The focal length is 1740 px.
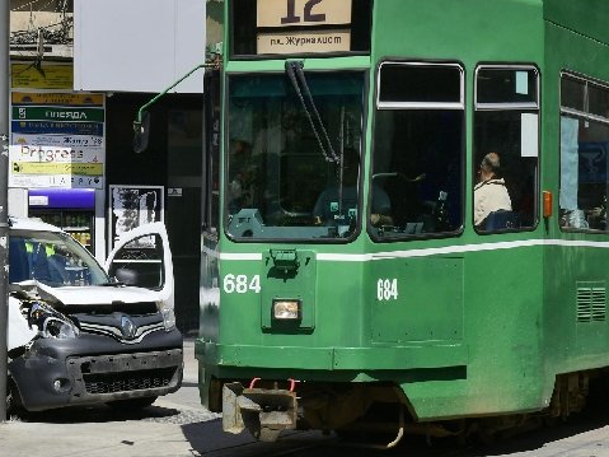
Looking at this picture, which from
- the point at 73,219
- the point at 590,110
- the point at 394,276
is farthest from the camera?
the point at 73,219

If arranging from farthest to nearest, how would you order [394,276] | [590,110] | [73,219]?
[73,219], [590,110], [394,276]

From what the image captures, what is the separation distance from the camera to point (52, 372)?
1439 cm

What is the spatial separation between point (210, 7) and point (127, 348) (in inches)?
152

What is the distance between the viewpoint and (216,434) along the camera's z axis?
13.9 m

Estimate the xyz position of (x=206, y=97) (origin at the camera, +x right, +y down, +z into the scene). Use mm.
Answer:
(-667, -891, 11861)

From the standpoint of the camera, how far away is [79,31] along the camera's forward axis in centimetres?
2282

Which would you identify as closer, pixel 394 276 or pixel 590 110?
pixel 394 276

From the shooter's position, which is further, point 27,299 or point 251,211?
point 27,299

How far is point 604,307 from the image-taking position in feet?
43.7

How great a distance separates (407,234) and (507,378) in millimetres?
1314

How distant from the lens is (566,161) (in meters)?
12.6

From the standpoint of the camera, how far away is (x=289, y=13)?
11269 millimetres

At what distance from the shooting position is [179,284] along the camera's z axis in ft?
82.1

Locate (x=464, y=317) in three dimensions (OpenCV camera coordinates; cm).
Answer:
(105, 58, 1143)

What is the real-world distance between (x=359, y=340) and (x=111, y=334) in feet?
14.6

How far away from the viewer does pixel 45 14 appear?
23637mm

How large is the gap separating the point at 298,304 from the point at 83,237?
13519 millimetres

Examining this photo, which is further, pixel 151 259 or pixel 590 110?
pixel 151 259

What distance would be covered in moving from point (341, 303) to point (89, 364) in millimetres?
4146

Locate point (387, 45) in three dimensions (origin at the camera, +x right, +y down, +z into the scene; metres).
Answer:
(0.53, -1.17, 11.17)

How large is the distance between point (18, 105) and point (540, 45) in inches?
513

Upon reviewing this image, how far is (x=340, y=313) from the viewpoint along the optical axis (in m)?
11.0
